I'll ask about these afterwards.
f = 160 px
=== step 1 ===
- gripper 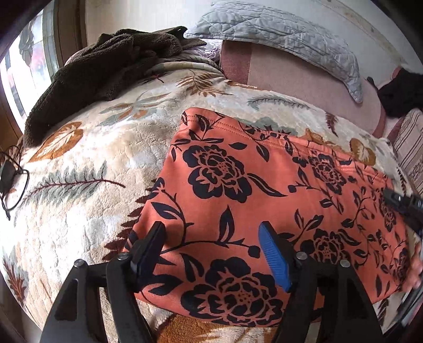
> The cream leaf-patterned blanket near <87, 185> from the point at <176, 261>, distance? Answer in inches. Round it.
6 inches
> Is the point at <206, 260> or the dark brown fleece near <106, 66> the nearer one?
The point at <206, 260>
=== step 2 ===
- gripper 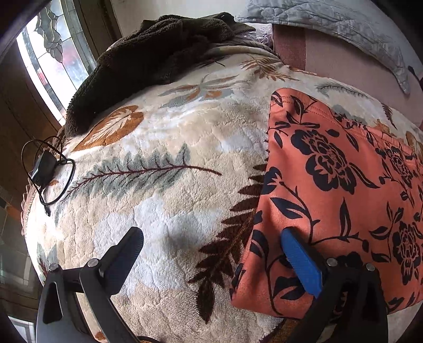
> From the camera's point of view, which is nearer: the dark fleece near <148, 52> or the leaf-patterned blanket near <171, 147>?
The leaf-patterned blanket
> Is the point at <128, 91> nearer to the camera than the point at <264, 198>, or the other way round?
The point at <264, 198>
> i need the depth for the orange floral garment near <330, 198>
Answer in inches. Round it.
4 inches
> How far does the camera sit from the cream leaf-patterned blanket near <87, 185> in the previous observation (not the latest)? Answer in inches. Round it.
6 inches
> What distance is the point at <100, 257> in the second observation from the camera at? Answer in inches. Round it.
5 inches
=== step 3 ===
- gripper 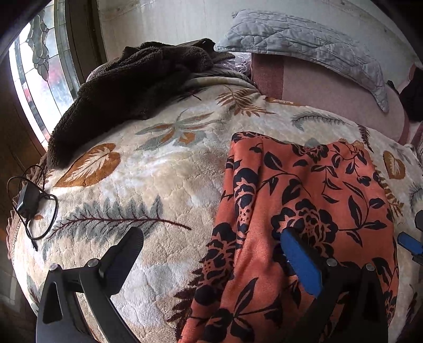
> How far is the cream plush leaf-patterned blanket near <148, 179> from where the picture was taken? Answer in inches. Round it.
8 inches
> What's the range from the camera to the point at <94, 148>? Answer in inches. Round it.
11 inches
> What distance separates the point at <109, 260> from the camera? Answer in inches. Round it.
3 inches
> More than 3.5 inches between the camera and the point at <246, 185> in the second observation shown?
Yep
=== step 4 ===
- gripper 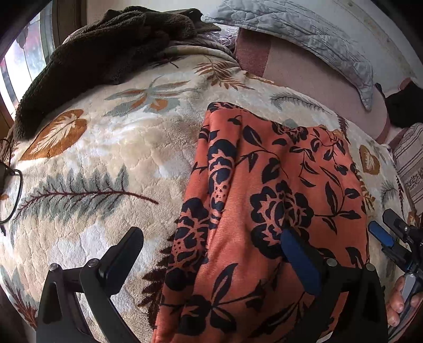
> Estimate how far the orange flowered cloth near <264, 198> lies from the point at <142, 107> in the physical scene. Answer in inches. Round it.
9 inches
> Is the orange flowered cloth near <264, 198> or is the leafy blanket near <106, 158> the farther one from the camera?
The leafy blanket
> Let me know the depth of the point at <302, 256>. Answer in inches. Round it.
3 inches
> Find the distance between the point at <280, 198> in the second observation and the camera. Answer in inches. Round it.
4 inches
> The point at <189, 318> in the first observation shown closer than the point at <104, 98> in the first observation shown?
Yep
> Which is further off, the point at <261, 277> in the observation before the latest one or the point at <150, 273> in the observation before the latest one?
The point at <150, 273> in the observation before the latest one
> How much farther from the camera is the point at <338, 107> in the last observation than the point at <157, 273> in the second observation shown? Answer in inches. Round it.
12 inches
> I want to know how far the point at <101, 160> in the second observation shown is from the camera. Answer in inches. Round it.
8 inches
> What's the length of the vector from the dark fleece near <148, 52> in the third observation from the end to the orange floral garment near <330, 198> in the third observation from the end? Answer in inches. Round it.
17 inches
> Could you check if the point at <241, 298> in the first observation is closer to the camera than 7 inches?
Yep
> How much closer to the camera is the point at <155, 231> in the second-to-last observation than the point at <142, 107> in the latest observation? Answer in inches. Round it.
2 inches
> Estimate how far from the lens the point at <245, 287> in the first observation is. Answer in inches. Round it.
4 inches
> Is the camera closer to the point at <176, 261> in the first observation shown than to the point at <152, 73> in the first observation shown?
Yep
